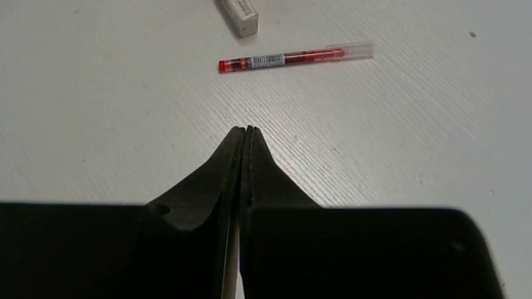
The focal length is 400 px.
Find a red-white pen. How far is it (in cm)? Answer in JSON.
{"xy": [355, 50], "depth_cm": 36.3}
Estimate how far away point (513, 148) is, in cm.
33.8
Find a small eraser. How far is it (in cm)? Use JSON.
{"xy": [238, 7], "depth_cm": 34.7}
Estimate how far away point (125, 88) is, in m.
0.345
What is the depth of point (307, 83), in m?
0.354
